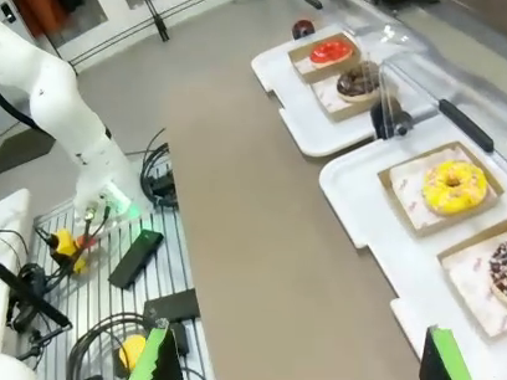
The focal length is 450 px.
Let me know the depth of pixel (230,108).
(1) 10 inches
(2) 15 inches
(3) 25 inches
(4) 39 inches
4
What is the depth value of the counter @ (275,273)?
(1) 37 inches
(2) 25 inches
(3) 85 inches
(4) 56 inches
2
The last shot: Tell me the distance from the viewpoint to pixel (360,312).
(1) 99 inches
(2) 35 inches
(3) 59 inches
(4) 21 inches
4
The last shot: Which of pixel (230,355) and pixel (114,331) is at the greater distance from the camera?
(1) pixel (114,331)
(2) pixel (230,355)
1
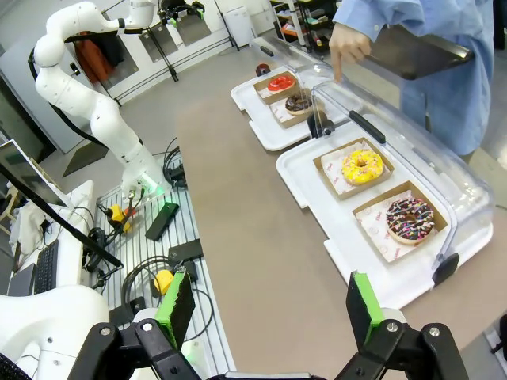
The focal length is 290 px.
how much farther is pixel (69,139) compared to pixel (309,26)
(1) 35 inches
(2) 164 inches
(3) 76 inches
1
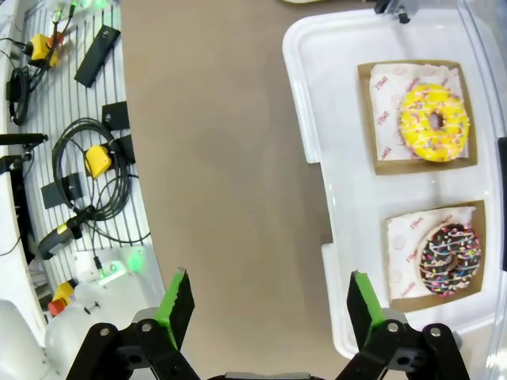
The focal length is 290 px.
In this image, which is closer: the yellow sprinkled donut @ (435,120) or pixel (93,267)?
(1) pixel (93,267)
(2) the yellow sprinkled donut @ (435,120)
2
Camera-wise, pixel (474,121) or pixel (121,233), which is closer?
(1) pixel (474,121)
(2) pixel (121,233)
1
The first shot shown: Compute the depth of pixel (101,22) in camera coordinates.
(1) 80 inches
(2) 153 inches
2
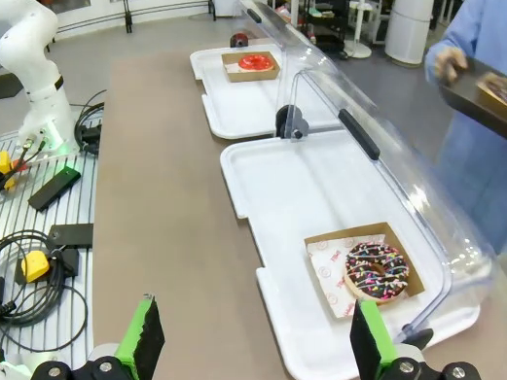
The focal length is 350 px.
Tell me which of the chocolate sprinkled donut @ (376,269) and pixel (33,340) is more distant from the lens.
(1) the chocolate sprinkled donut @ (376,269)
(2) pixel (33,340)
2
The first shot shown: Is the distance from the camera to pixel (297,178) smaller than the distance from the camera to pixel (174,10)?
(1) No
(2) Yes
2
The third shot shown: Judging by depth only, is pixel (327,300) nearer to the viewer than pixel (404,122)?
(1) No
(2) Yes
1
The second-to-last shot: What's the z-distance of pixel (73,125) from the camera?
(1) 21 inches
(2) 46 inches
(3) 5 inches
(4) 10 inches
1
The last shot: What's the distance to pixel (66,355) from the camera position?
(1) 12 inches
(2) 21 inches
2
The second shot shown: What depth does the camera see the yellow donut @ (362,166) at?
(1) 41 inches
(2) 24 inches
2
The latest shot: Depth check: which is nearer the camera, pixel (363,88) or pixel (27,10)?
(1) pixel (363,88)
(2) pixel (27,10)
2
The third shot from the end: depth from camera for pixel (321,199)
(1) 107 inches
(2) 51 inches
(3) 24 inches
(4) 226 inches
3
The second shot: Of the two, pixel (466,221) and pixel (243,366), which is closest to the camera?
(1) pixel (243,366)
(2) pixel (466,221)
2
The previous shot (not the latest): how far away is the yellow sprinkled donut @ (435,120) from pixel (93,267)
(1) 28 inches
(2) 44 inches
1
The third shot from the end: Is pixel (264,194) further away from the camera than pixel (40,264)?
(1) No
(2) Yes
1
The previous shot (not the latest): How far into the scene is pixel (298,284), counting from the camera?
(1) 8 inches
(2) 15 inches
2
